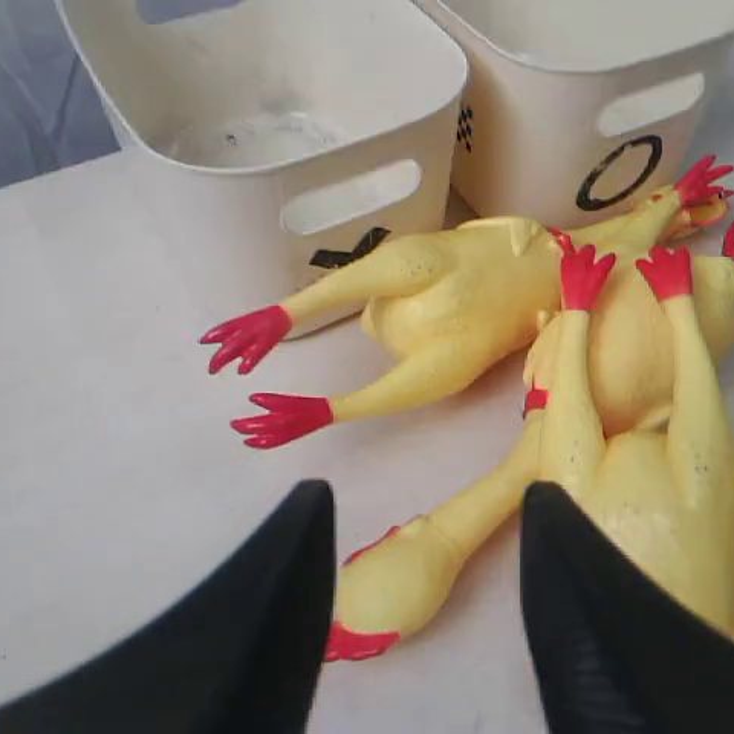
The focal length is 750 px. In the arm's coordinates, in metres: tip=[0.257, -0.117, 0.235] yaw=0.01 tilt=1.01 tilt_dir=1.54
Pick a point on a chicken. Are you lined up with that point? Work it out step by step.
Chicken: pixel (457, 298)
Spot straight below the gripper: below the image
Gap right in the image ≈ 0.027 m
Gap up in the image ≈ 0.205 m
Image right, in the arm's axes = (cos(yaw), sin(yaw)) = (cos(0.01), sin(0.01)) = (1.000, 0.010)
Image up, in the arm's axes = (-sin(yaw), cos(yaw)) = (-0.010, 1.000)
Move = gap right × image right + gap up × image up = 0.027 × (1.000, 0.010) + 0.205 × (-0.010, 1.000) = (0.025, 0.205) m
Goal = tip + move = (0.257, -0.117) + (0.025, 0.205) = (0.282, 0.088) m
Length of the move = √(0.025² + 0.205²) = 0.207 m
Lined up (within 0.02 m)? 0.207 ≥ 0.02, so no
